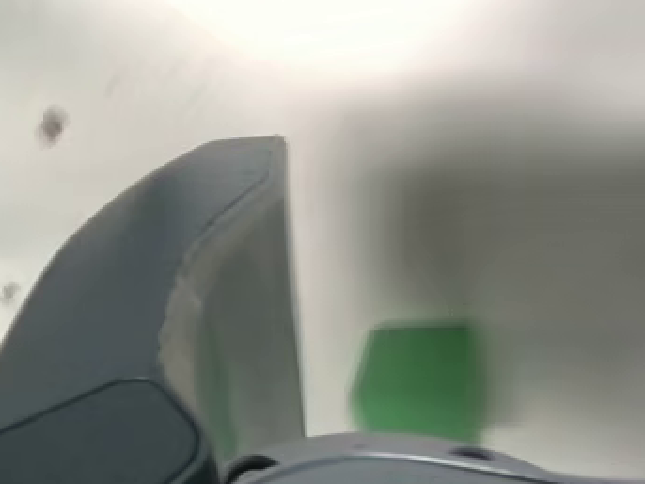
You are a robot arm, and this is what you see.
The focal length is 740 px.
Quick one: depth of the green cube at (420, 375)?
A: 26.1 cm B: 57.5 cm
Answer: A
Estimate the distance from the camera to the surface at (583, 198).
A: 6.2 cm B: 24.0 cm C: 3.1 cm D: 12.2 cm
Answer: B
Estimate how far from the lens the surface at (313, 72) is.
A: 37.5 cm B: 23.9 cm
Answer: B
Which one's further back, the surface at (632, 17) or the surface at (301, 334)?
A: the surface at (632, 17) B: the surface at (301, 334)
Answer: B
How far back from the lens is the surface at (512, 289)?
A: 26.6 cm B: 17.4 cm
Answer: A
